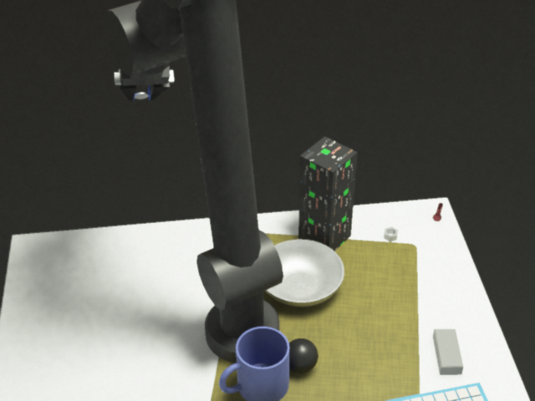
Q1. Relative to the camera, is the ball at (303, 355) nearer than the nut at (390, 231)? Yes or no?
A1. Yes

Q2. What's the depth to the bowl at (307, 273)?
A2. ~160 centimetres

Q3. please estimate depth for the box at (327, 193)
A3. ~154 centimetres

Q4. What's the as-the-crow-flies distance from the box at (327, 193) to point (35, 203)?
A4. ~155 centimetres

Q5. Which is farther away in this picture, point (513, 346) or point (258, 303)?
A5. Point (513, 346)

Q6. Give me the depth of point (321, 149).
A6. ~154 centimetres

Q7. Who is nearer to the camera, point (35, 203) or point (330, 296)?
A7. Point (330, 296)

